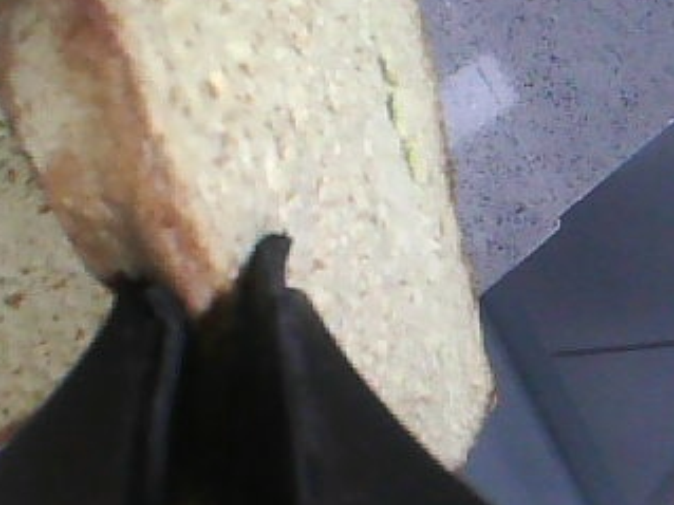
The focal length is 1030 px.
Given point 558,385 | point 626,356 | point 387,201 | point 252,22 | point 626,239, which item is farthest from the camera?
point 558,385

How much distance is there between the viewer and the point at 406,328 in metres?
0.165

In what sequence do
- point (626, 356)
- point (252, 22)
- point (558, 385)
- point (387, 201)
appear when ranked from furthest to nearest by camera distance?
point (558, 385) > point (626, 356) > point (387, 201) > point (252, 22)

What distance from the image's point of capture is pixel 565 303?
4.727 ft

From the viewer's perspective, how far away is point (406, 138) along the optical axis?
17.3 centimetres

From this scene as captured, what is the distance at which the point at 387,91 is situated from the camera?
0.168 meters

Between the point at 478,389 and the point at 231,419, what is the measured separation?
80 mm

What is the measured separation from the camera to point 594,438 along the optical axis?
1.546 metres

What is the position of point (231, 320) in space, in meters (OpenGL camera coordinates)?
(-0.012, -0.008, -0.118)

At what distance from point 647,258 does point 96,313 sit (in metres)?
1.154

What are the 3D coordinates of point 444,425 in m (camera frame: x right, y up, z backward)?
(0.017, -0.027, -0.171)

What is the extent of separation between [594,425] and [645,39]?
3.699 ft

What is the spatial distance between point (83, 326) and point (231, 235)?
0.133 meters

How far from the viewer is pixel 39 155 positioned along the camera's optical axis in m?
0.114

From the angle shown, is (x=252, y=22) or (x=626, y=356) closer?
(x=252, y=22)

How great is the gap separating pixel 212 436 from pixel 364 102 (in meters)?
0.064

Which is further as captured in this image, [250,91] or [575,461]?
[575,461]

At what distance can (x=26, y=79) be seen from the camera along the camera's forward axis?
112 millimetres

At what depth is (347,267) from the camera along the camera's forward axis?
14.9 centimetres

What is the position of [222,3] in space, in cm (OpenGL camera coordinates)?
(-1.4, 3.1, -12.5)

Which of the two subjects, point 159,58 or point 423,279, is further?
point 423,279

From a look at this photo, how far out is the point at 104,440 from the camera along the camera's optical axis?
0.085 meters
